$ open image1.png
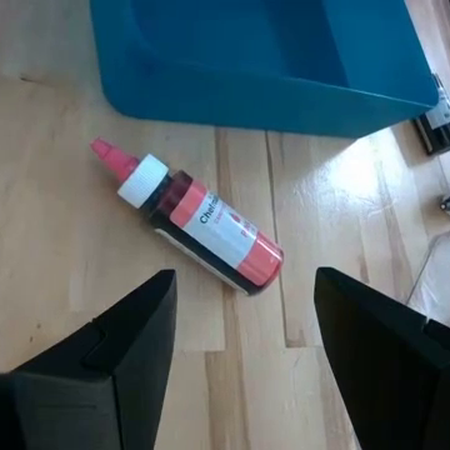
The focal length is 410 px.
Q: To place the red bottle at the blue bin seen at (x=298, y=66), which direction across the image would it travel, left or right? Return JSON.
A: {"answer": "right"}
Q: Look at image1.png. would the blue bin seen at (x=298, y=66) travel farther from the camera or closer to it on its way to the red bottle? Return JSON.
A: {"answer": "closer"}
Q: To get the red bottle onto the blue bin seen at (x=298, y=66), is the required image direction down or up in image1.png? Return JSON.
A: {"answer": "up"}
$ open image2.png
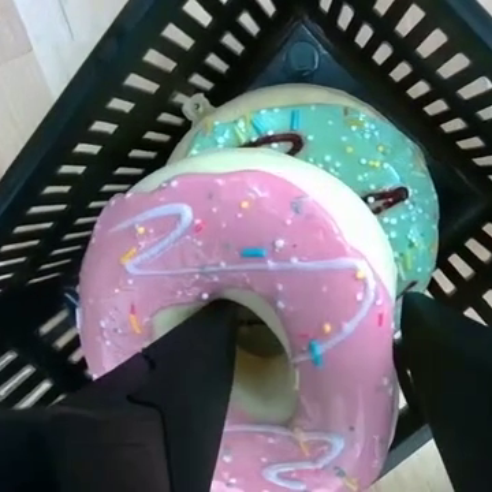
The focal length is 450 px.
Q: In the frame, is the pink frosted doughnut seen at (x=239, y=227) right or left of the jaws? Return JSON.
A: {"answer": "left"}
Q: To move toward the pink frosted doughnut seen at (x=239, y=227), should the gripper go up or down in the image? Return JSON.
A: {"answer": "up"}
